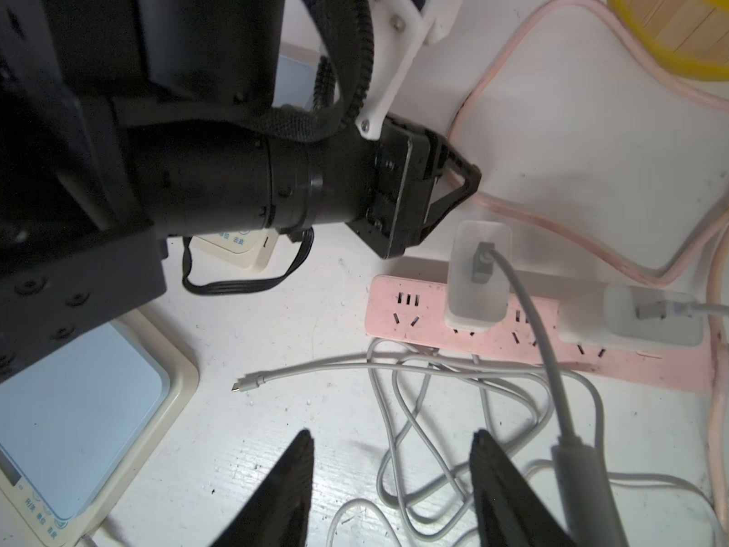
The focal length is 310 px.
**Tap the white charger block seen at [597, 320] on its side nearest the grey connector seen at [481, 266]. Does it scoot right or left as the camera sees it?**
Right.

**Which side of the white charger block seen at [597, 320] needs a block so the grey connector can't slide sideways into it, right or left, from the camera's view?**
Left.

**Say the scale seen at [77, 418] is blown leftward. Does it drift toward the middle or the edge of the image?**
The edge.

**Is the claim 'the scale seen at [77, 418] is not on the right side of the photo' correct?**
Yes.

